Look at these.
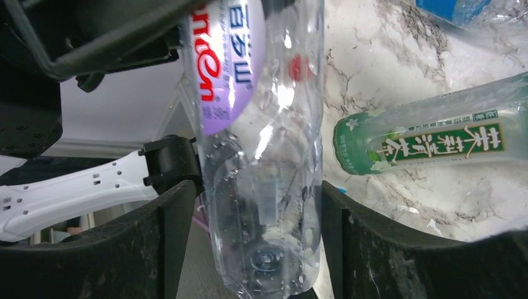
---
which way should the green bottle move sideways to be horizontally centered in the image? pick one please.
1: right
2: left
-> 2: left
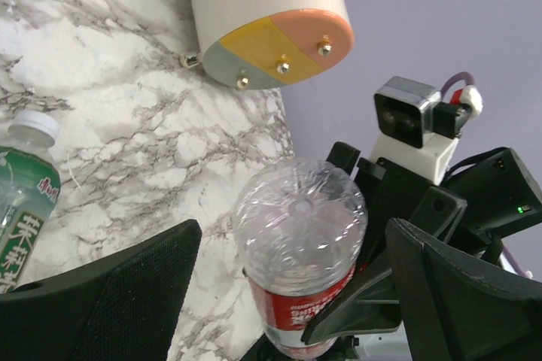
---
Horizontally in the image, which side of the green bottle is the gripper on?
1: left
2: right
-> 2: right
